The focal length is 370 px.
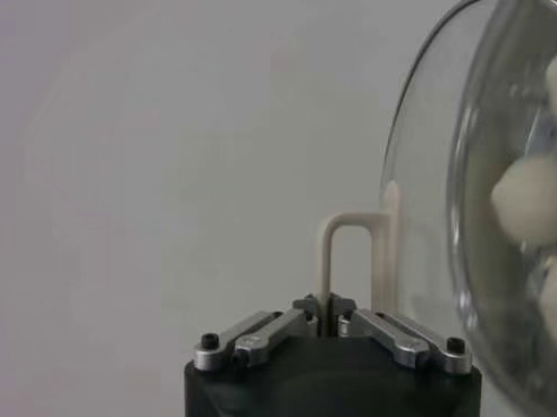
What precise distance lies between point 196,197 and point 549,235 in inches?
16.13

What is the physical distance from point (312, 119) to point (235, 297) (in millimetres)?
266

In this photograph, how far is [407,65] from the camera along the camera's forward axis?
0.524 meters

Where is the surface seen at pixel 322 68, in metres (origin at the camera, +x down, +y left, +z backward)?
(-0.200, -0.064, -0.531)

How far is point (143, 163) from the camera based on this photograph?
21.01 inches

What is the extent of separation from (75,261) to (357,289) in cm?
38.3

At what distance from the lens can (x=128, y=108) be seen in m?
0.544

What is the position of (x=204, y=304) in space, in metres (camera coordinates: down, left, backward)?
(0.127, 0.097, -0.505)

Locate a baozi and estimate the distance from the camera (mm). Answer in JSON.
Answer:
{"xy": [533, 200], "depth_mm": 280}

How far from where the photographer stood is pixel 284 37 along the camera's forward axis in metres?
0.540

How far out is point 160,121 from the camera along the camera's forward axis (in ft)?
1.766

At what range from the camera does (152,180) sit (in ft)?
1.740

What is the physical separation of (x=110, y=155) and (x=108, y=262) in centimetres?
14.7

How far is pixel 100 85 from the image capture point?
550 millimetres

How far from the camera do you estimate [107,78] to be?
0.550m
